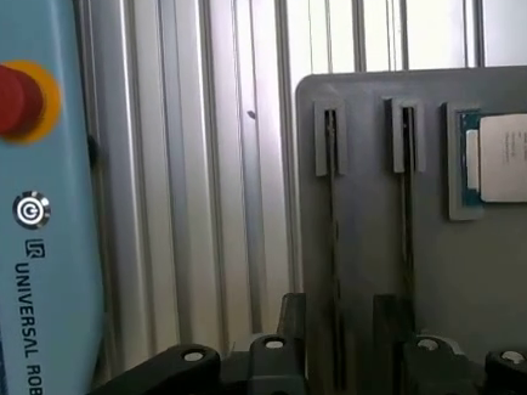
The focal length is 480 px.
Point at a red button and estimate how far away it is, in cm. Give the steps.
Pixel: (0, 99)
Edge pixels: (1, 66), (1, 134)
Span in the image = 134 - 66 = 68 px
Physical span ≈ 2.8 cm
Distance from the camera = focal length * physical span / span in the image = 480 * 2.8 / 68 = 19.8 cm
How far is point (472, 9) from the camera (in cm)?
24.8
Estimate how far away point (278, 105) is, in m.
0.252
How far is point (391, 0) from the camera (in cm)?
24.9
